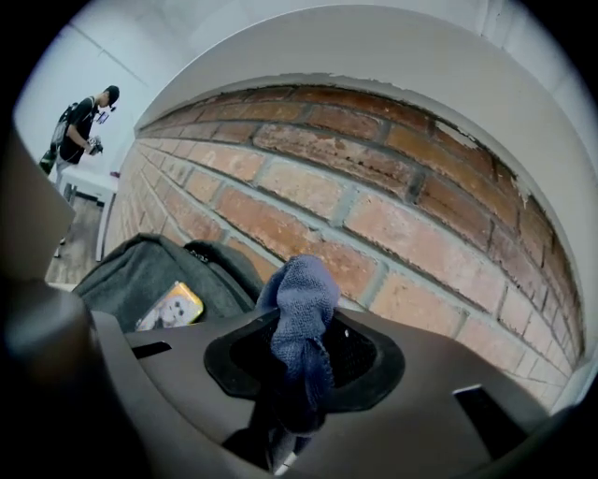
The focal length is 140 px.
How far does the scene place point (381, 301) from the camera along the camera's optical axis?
0.390 ft

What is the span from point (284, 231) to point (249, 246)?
4.9 centimetres

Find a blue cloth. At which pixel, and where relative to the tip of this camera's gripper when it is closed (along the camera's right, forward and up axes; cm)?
[302,308], offset (0.5, -3.0, 1.3)

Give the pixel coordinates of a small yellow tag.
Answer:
(170,306)

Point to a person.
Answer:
[80,126]

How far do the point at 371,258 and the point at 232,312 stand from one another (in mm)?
129

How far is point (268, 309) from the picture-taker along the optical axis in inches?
3.52

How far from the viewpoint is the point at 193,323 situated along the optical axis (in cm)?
8.4

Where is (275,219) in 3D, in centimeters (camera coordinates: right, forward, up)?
(-3.4, 15.9, 2.1)

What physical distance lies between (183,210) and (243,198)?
14.6 centimetres

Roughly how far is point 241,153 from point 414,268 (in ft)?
0.892

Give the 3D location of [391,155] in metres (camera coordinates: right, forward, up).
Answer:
(0.099, 0.135, 0.095)

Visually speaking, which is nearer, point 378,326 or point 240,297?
point 378,326

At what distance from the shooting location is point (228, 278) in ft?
0.384

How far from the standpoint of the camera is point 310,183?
6.09 inches

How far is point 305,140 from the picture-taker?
166 mm

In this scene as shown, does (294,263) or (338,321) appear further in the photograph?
(294,263)

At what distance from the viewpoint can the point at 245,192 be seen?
17.7 cm

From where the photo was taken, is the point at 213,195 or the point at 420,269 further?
the point at 213,195

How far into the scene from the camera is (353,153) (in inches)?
5.78
